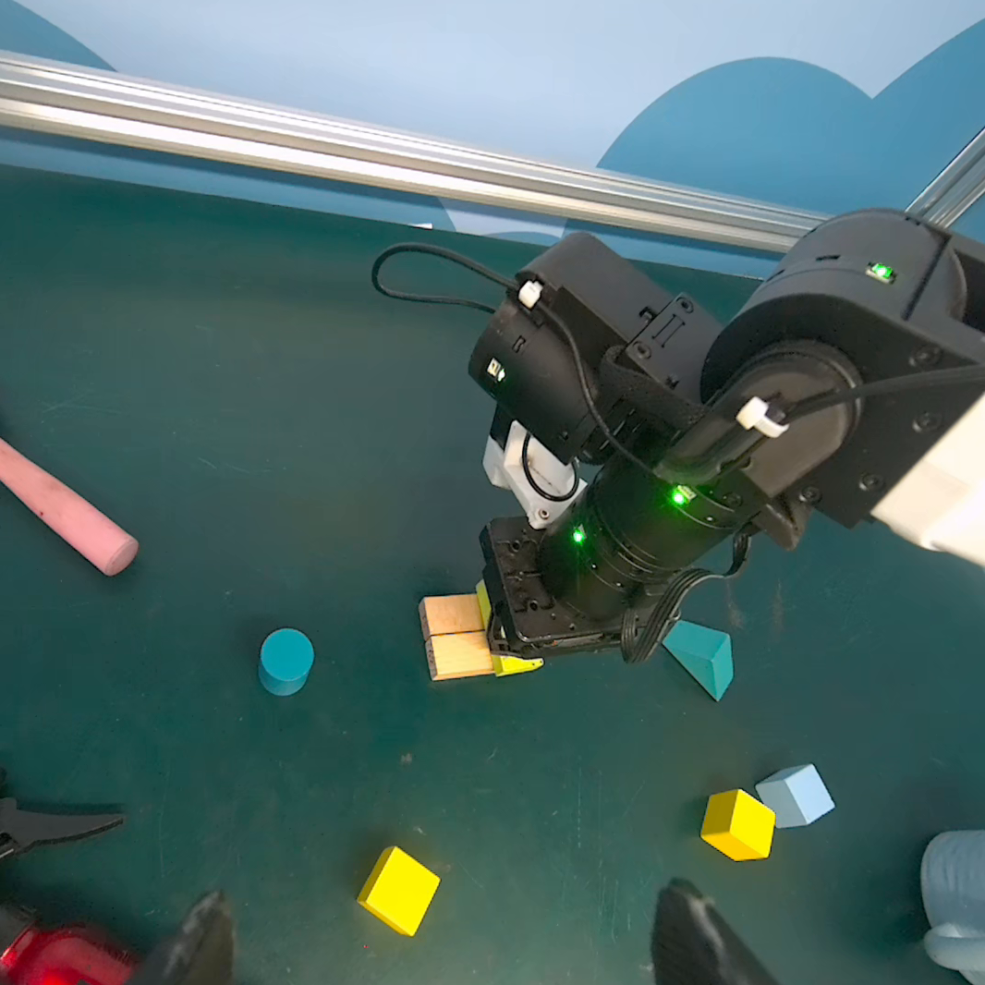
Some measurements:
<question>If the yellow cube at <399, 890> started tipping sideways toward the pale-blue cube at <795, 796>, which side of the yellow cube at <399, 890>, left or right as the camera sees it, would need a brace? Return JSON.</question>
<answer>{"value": "right"}</answer>
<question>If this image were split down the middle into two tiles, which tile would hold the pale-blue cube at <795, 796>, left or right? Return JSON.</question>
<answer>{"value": "right"}</answer>
